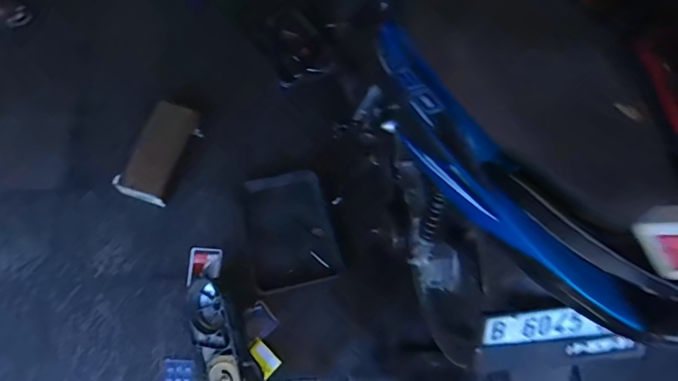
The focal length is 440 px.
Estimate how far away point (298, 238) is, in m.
1.35
